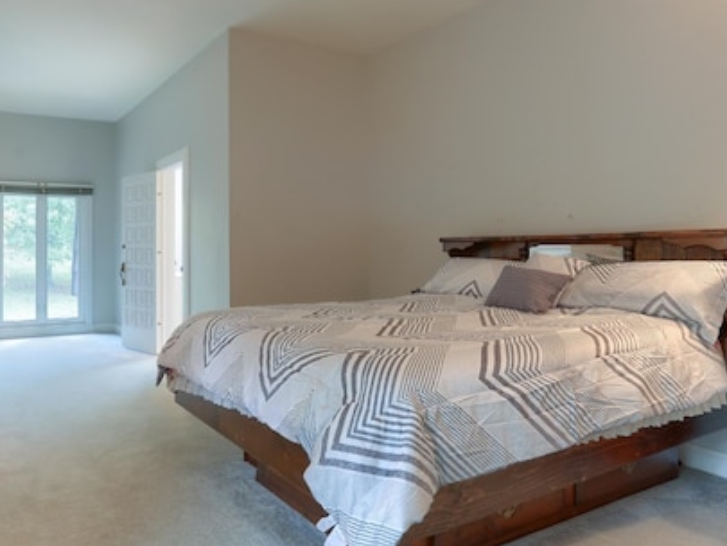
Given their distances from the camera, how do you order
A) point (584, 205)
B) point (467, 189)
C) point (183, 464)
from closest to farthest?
1. point (183, 464)
2. point (584, 205)
3. point (467, 189)

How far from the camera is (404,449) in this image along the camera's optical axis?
137cm

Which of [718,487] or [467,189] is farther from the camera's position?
[467,189]

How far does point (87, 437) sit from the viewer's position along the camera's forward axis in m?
2.86

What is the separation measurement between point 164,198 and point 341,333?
4.07 m

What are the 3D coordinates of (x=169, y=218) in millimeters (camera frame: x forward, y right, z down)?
(5509, -2040, -575)

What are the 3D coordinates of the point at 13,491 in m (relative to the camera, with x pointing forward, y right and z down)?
(2.15, -1.49, 0.93)

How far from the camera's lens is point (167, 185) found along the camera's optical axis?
17.9 ft

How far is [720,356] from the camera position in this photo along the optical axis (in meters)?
2.55

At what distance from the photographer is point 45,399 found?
11.7 ft

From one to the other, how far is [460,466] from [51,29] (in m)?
4.26

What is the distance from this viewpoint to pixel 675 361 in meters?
2.31

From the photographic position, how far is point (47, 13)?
11.9 ft

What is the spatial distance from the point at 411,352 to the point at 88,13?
3.56 meters

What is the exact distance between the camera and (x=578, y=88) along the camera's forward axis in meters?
3.37

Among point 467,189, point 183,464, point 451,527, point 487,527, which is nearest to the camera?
point 451,527

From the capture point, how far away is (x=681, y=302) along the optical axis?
250cm

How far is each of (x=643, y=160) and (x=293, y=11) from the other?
243 centimetres

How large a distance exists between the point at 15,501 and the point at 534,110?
349 centimetres

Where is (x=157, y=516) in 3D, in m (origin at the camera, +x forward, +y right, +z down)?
(2.03, -0.80, 0.94)

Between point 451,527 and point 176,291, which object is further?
point 176,291

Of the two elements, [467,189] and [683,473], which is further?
[467,189]

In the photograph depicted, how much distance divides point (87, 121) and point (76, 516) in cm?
610
